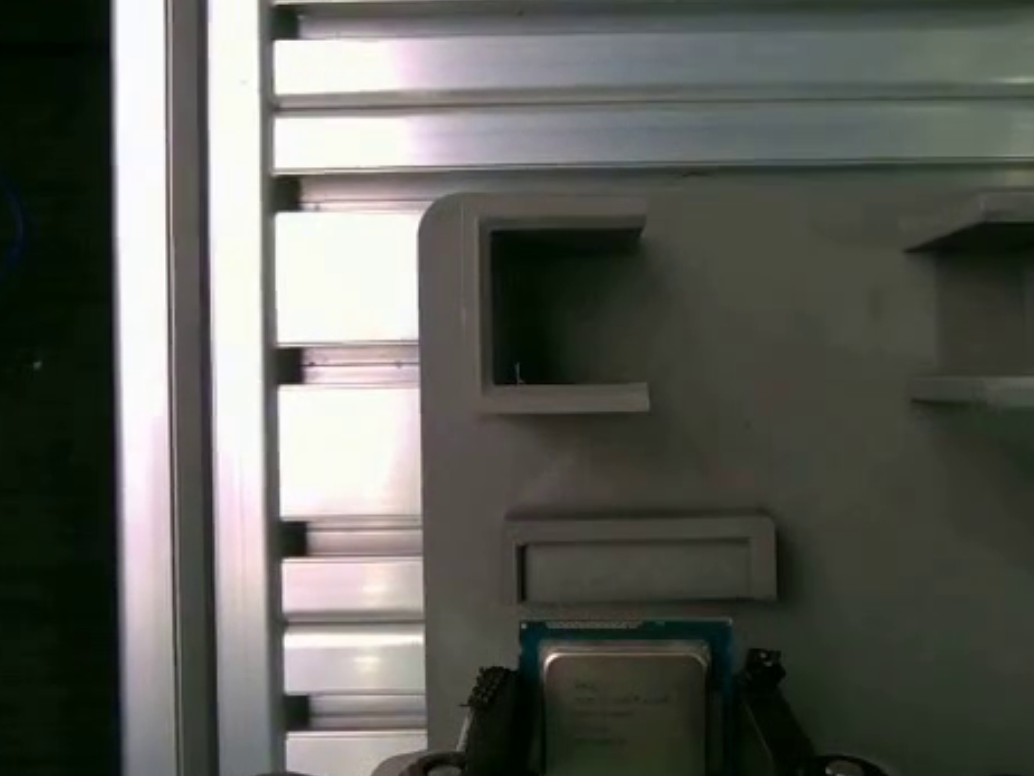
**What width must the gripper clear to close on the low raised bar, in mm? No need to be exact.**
18

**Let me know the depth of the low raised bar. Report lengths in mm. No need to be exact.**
188

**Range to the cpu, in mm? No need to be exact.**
152

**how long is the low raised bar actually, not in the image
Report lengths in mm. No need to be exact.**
55

